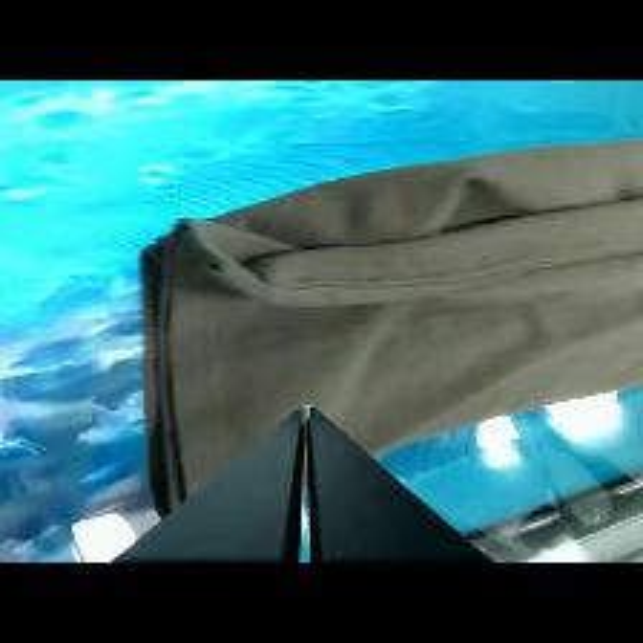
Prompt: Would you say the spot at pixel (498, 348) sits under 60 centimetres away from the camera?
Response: Yes.

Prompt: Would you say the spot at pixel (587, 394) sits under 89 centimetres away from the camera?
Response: Yes.

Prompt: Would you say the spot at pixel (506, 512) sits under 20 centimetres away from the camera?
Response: No.

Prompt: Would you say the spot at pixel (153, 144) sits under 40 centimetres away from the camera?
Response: Yes.

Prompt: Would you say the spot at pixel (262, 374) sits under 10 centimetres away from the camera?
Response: No.

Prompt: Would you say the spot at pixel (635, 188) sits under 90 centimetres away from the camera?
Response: Yes.

